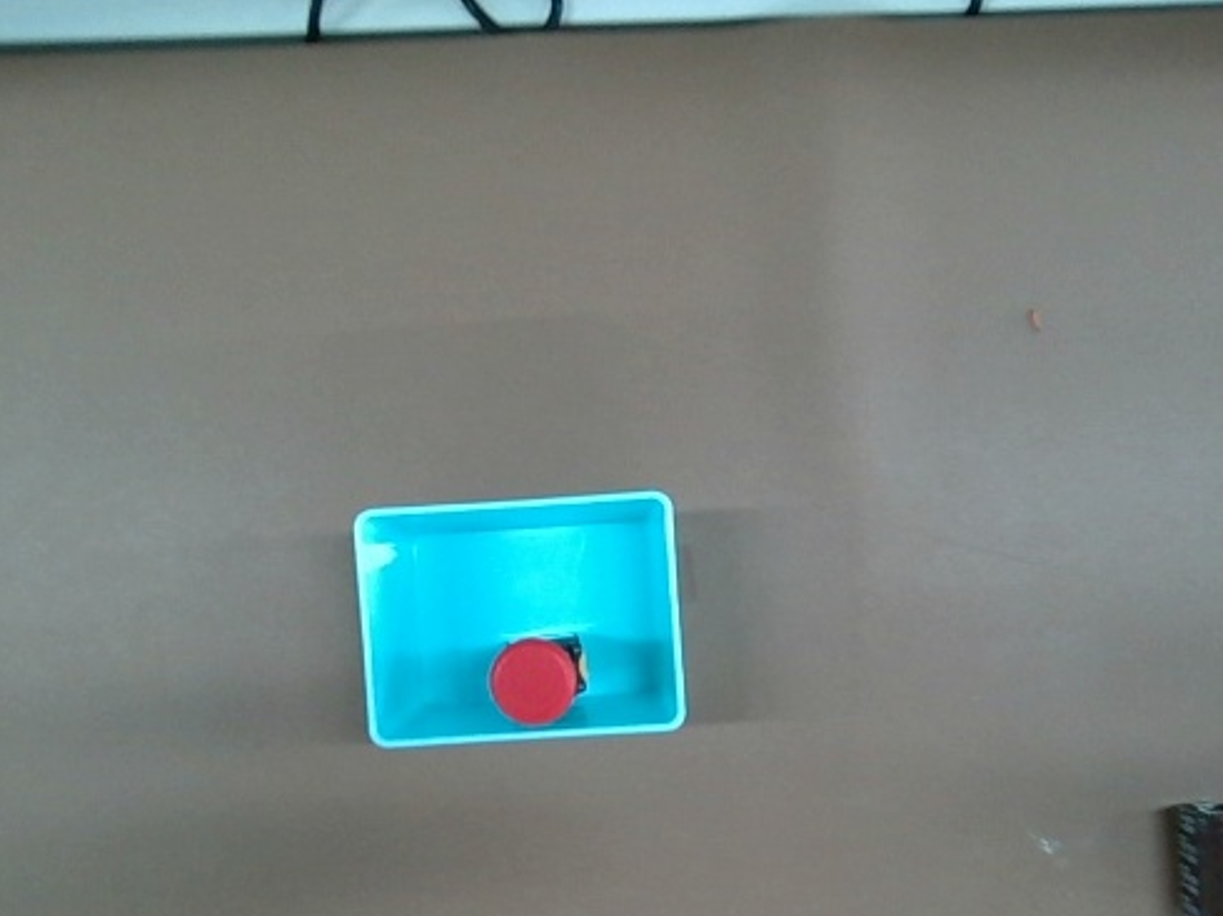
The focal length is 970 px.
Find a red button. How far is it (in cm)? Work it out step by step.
Location: (532, 675)
Edges: (490, 682), (577, 682)
Apparent size = 577 − 490 = 87 px
Real size ≈ 3.8 cm
Depth = focal length × real size / apparent size = 970 × 3.8 / 87 = 42.4 cm
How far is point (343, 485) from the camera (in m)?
0.51
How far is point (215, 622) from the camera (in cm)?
50.8
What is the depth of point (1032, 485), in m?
0.50
